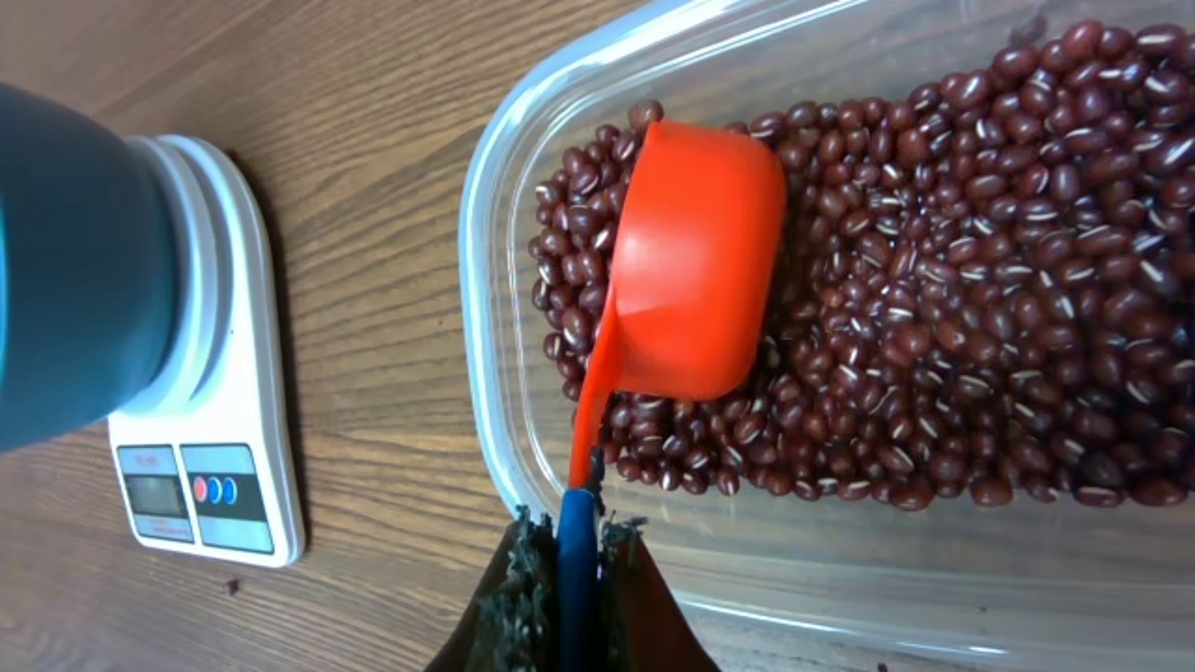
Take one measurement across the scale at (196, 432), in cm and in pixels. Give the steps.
Actual size ≈ 21.3 cm
Edges: (164, 136), (215, 557)
Size in the image = √((215 - 164)² + (557 - 136)²) = 424 px
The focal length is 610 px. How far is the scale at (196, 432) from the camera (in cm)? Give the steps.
Depth = focal length · actual size / size in the image = 610 · 21.3 / 424 = 30.6 cm
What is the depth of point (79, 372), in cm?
23.7
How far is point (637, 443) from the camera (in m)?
0.156
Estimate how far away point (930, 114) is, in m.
0.132
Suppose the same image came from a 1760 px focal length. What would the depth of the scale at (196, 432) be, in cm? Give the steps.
Depth = focal length · actual size / size in the image = 1760 · 21.3 / 424 = 88.4 cm
